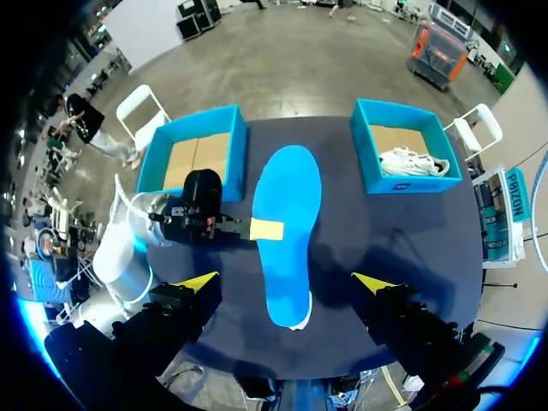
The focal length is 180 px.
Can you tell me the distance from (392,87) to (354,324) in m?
2.589

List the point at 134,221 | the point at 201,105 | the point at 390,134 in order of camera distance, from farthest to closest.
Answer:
the point at 201,105
the point at 390,134
the point at 134,221

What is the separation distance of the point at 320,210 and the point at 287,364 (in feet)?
1.752

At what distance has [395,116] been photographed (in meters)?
0.533

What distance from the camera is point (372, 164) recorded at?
47.6cm

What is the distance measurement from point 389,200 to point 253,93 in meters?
1.865

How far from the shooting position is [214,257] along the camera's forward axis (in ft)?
1.772

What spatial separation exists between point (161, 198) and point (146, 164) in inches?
17.08

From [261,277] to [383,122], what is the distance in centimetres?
72.6

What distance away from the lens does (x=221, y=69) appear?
75.13 inches

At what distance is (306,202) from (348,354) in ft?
1.835

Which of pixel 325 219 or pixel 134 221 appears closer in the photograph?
pixel 134 221

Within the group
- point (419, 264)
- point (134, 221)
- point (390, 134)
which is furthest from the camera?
point (390, 134)

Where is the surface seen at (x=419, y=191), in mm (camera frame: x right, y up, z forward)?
(479, 69, 518)

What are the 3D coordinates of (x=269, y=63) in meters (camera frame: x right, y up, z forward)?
(-0.228, 2.005, 1.853)

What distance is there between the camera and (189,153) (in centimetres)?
63.5

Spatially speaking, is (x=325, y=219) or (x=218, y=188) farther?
(x=325, y=219)

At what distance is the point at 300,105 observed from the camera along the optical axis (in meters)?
1.603

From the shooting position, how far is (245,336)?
0.471 m

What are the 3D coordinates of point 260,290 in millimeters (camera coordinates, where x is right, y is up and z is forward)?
(-77, -243, 507)

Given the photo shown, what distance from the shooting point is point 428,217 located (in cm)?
51.6

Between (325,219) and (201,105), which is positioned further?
(201,105)

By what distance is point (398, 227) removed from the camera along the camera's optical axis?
0.519 meters
